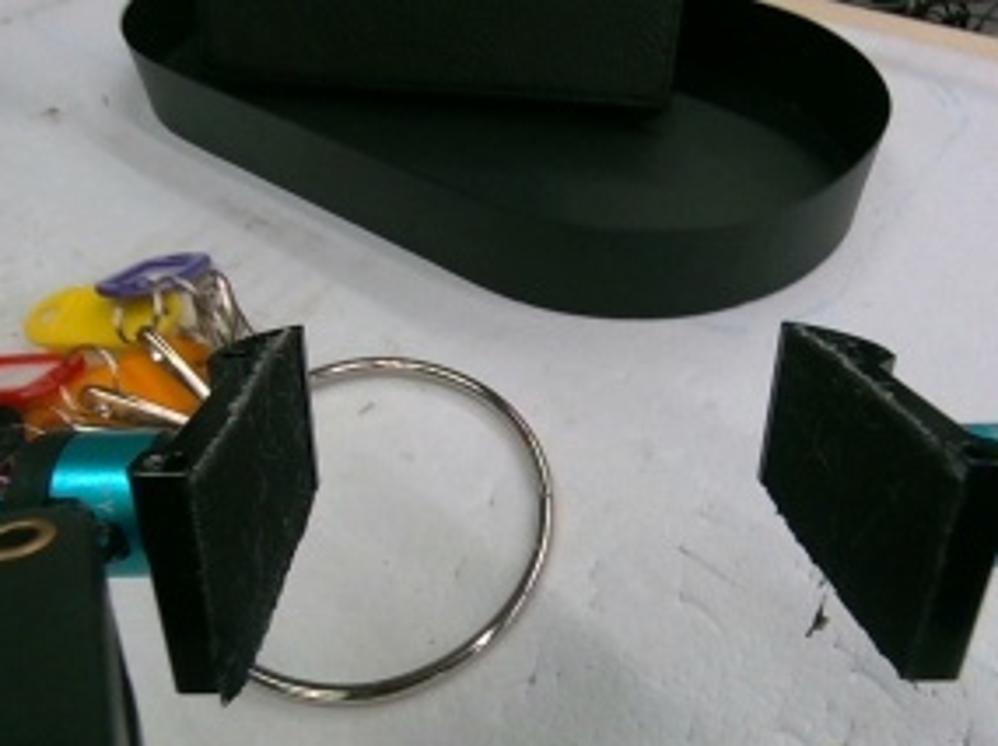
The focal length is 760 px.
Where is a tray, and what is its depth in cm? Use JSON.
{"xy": [642, 236], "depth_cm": 18.7}
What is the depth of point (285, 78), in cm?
29.6
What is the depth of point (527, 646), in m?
0.149
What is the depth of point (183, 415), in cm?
18.2
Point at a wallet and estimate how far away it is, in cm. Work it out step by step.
Pixel: (555, 50)
Endpoints: (204, 54), (674, 54)
Span in pixels = 674 − 204 = 470 px
True span ≈ 18.1 cm
Depth = focal length × true span ÷ span in pixels = 760 × 18.1 ÷ 470 = 29.3 cm
